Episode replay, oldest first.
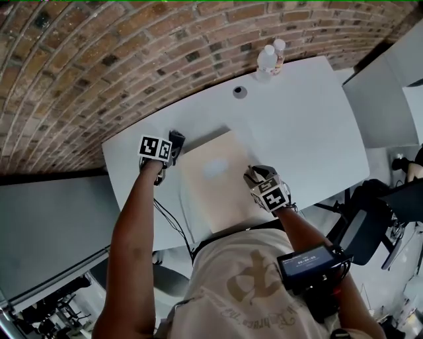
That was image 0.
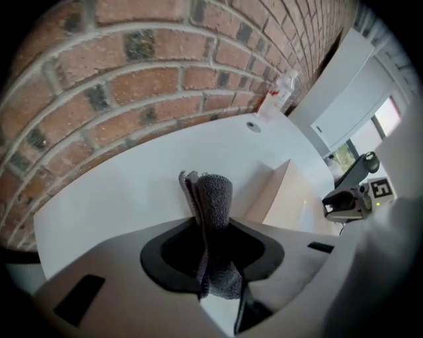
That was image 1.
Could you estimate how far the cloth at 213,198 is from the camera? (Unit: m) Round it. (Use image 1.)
0.10 meters
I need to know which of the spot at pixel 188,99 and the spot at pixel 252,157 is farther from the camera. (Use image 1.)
the spot at pixel 252,157
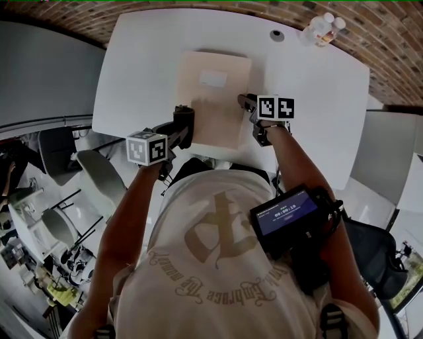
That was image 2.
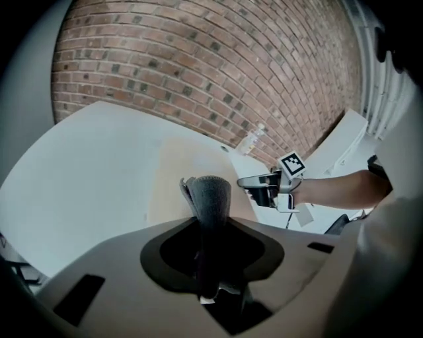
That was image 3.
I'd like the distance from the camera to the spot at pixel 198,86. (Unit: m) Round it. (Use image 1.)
0.17 meters
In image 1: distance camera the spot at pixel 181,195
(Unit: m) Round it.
0.17 meters
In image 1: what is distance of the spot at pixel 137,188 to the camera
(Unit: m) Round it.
0.15 meters
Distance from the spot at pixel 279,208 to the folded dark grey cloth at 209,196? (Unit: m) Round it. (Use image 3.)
0.24 meters
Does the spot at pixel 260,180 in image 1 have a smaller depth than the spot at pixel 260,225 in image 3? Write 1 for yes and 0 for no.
0
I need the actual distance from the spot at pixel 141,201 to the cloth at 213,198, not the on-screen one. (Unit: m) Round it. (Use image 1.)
0.13 meters
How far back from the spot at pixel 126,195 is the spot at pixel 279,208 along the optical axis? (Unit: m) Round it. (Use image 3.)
0.05 meters
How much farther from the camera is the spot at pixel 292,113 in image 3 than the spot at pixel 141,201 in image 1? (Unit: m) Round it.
0.39 meters
